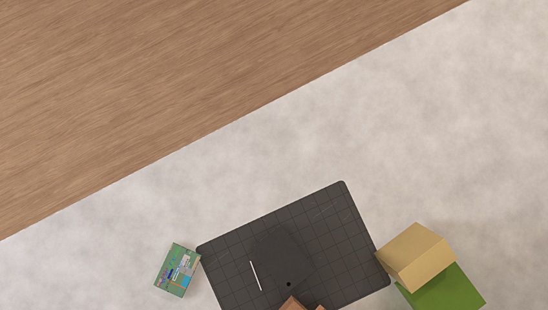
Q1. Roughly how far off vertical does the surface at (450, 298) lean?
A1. Approximately 90°.

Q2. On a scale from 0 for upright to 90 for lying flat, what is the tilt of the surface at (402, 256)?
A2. Approximately 17°.

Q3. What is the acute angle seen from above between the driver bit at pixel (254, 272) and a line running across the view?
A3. Approximately 69°.

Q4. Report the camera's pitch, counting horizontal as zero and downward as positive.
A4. Approximately 84°.

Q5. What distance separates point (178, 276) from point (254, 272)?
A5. Approximately 5.3 in.

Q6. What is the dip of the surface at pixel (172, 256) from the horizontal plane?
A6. Approximately 0°.

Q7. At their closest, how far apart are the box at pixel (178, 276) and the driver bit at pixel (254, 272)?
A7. Approximately 3.4 in.

